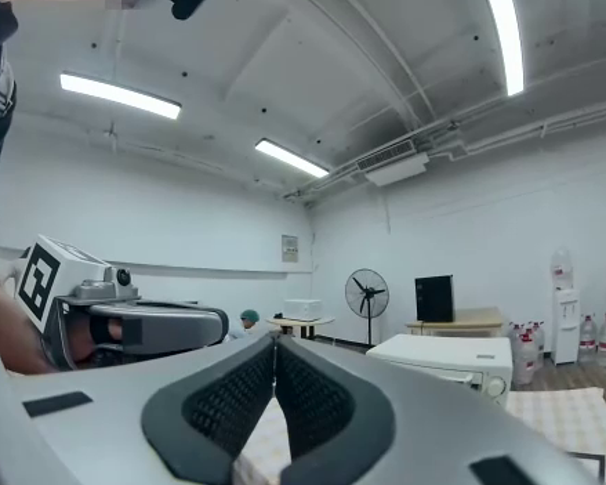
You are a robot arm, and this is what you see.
- Where along the depth axis is the point at (x=318, y=250), counting from the camera in meters?
- 4.64 m
- Find how much deeper the point at (x=326, y=205) is than the point at (x=383, y=178) in this image. Use meters.
- 1.39 m
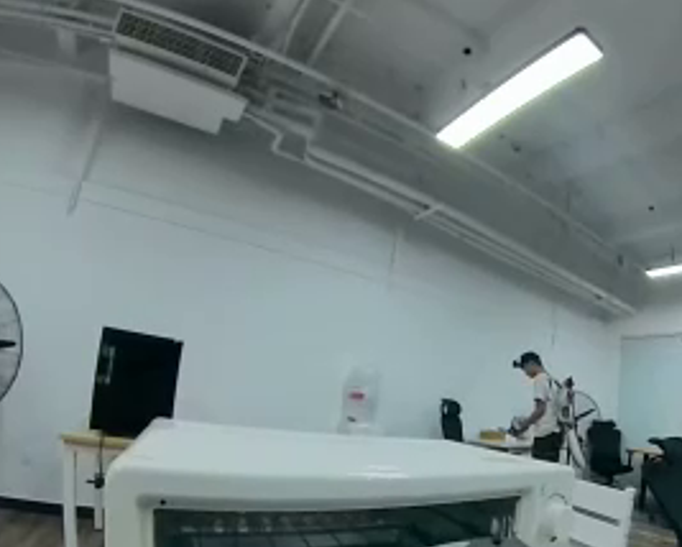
- Where along the depth axis is the point at (x=190, y=44), counting from the camera in meters?
- 2.46 m
- Find how much deeper the point at (x=274, y=205) is than the point at (x=177, y=343) in this image. Use meters.
- 1.43 m
